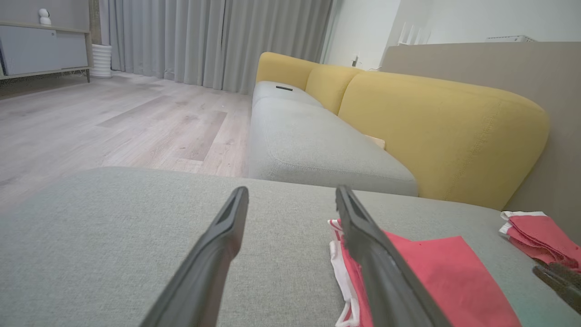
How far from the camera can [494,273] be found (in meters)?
0.318

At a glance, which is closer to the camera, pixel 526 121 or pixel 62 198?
pixel 62 198

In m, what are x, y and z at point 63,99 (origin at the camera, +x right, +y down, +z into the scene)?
(-1.789, -0.581, 1.662)

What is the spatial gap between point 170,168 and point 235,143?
0.568 meters

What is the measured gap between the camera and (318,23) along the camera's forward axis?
10.845 feet

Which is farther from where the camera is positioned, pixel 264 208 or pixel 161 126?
pixel 161 126

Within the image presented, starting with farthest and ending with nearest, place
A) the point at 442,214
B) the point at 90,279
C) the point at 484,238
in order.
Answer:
the point at 442,214 > the point at 484,238 > the point at 90,279

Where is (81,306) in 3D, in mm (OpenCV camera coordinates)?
(-179, 115, 179)

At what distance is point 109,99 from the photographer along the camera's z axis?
1893 millimetres

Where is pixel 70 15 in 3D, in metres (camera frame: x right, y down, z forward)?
(-2.369, -1.708, 2.220)

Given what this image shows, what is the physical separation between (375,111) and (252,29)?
286.9cm

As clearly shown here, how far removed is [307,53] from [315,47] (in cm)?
15.1

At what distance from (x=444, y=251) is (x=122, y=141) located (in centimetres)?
154.9

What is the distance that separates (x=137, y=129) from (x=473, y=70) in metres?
1.916

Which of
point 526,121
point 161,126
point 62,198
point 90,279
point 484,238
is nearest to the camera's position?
point 90,279

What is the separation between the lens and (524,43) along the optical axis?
78.5 cm

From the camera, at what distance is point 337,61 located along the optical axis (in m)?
2.754

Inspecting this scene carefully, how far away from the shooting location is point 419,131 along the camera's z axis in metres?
0.869

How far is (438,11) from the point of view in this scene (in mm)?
1584

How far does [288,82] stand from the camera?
277.0cm

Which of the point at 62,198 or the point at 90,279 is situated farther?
the point at 62,198

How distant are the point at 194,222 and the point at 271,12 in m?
3.726

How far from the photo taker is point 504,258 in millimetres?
360
